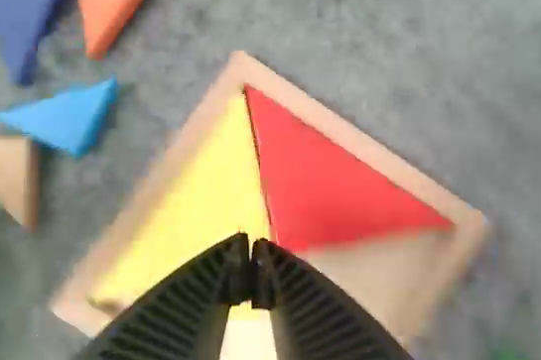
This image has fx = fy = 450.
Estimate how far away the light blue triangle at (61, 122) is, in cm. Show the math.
True span ≈ 2.3 cm
Endpoints: (53, 97), (71, 154)
Span in pixels = √((71 − 53)² + (154 − 97)²) = 60 px
Depth = focal length × true span ÷ span in pixels = 450 × 2.3 ÷ 60 = 17.2 cm
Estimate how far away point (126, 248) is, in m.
0.170
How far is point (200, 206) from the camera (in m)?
0.174
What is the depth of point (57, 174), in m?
0.179
